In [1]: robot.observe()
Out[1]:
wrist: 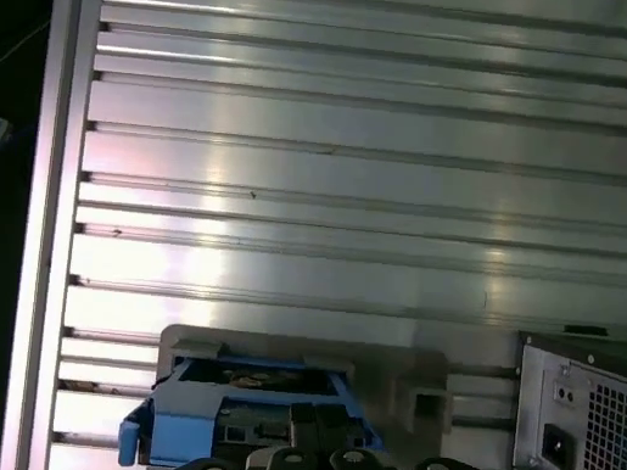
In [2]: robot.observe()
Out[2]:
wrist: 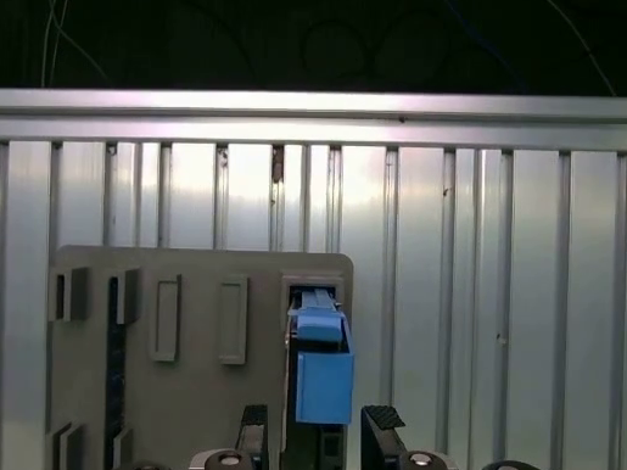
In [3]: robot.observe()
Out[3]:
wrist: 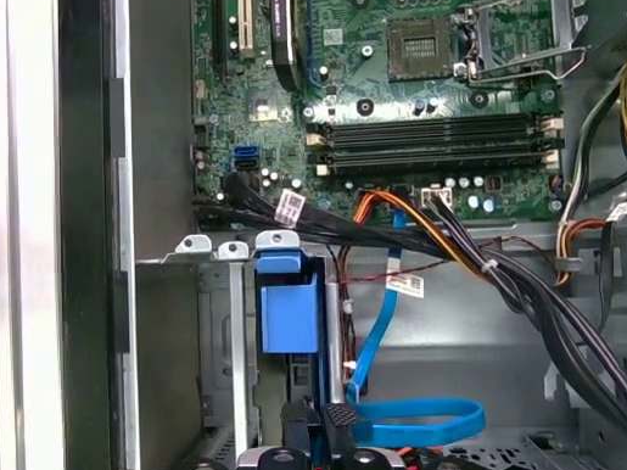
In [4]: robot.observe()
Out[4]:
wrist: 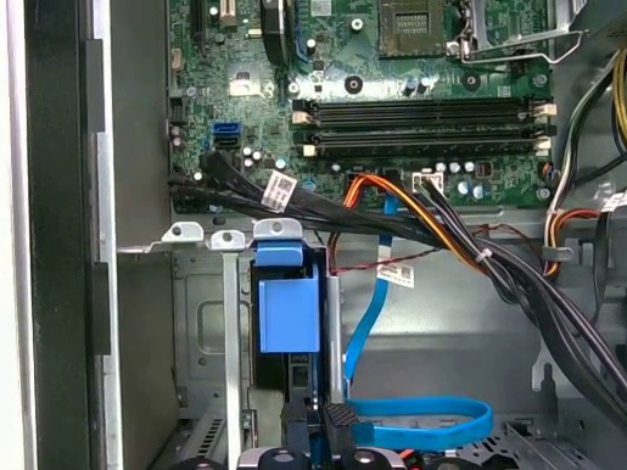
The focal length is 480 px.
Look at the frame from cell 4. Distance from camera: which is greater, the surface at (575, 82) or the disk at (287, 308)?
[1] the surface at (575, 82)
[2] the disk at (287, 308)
[1] the surface at (575, 82)
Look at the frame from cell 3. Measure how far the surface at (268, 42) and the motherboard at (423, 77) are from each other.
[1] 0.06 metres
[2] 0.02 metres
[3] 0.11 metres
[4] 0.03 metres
[3] 0.11 metres
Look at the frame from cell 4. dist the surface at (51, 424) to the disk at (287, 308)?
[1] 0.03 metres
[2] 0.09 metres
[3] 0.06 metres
[2] 0.09 metres
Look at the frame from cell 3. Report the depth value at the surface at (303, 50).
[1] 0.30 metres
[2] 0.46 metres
[1] 0.30 metres
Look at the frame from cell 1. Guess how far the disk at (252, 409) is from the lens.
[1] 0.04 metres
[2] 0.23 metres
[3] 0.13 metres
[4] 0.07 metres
[2] 0.23 metres
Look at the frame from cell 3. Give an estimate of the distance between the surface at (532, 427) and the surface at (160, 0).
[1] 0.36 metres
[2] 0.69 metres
[1] 0.36 metres
